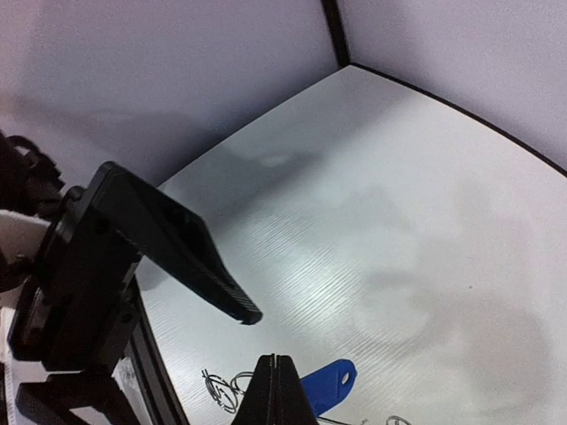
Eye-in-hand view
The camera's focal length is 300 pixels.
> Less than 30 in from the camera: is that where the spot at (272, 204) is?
yep
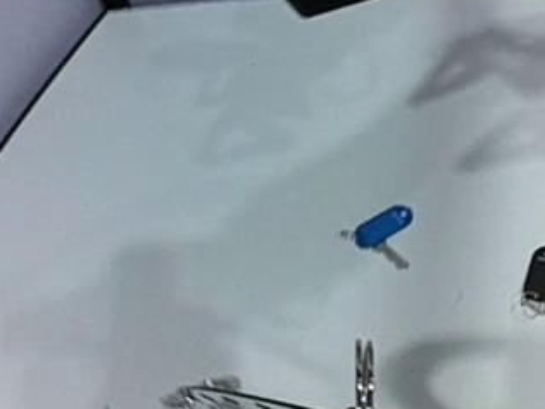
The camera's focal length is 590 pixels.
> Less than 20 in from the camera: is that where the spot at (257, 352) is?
yep
